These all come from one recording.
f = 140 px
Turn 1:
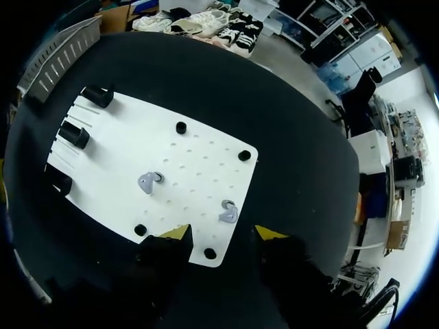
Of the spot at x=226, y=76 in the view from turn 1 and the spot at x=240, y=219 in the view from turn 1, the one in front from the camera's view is the spot at x=240, y=219 in the view from turn 1.
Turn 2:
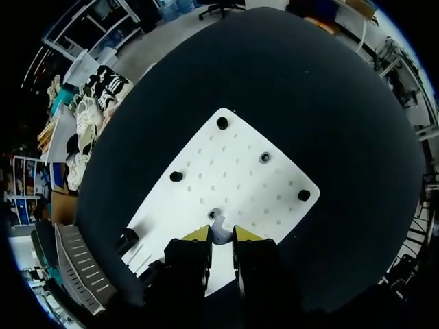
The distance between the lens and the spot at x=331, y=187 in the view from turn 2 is 14.3 centimetres.
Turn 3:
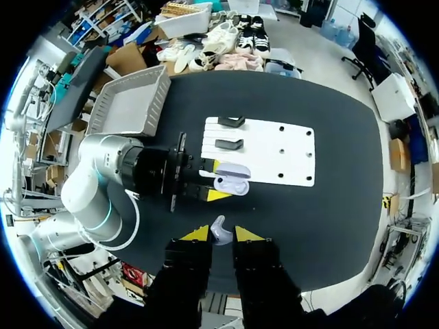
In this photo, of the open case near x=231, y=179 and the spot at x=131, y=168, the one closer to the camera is the spot at x=131, y=168.
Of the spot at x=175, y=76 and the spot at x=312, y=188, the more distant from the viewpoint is the spot at x=175, y=76.
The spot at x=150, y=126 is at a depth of 35.7 centimetres.
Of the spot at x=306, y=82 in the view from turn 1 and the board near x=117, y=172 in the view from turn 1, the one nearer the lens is the board near x=117, y=172 in the view from turn 1.
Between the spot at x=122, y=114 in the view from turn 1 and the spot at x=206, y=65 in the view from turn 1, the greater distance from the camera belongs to the spot at x=206, y=65 in the view from turn 1.
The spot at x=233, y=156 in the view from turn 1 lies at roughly 17.2 centimetres from the camera.
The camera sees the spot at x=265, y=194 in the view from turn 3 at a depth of 34.4 centimetres.
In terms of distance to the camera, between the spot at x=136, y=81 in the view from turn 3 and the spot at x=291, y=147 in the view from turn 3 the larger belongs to the spot at x=136, y=81 in the view from turn 3.
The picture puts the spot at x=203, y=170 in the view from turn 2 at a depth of 16.2 centimetres.
